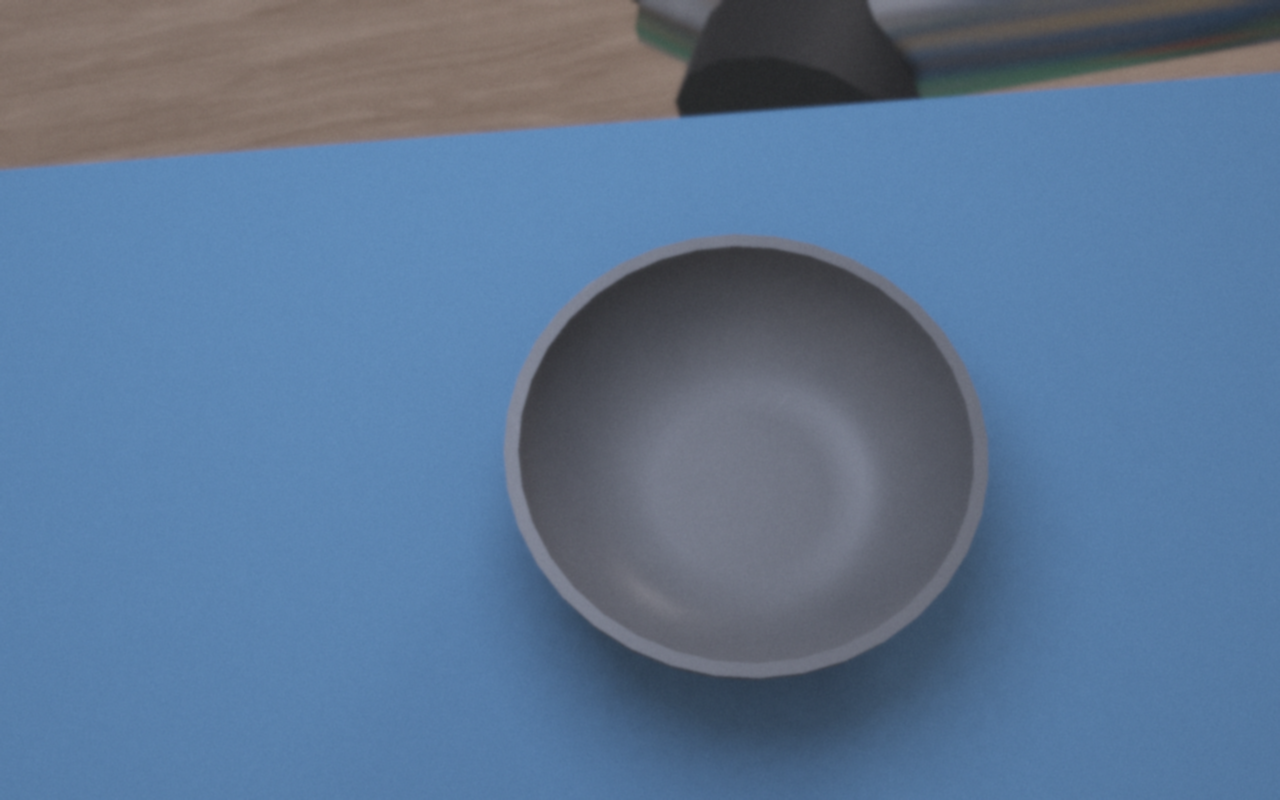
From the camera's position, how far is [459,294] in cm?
46.7

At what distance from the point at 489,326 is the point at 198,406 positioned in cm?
6.9

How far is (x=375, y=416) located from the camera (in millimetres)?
454

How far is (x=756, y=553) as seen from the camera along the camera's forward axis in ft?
1.43

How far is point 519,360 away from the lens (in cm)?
46.0

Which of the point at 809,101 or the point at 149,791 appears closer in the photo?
the point at 149,791

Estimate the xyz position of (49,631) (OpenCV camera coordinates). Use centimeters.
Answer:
(-12.8, 5.0, 43.2)

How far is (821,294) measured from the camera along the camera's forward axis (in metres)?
0.45

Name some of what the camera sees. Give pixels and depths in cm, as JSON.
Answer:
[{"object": "bowl", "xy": [746, 456], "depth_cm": 44.6}]

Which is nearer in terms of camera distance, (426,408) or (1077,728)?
(1077,728)

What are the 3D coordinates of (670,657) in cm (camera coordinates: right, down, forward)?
(0.6, 5.2, 40.0)

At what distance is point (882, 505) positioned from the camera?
1.439 ft

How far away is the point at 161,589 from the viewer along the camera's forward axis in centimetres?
43.6

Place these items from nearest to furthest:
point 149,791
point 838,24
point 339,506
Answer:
point 149,791
point 339,506
point 838,24

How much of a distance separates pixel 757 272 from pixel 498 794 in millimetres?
127

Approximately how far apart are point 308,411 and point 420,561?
0.149 feet

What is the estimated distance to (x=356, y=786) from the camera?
418 millimetres

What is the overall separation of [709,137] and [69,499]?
0.17 meters
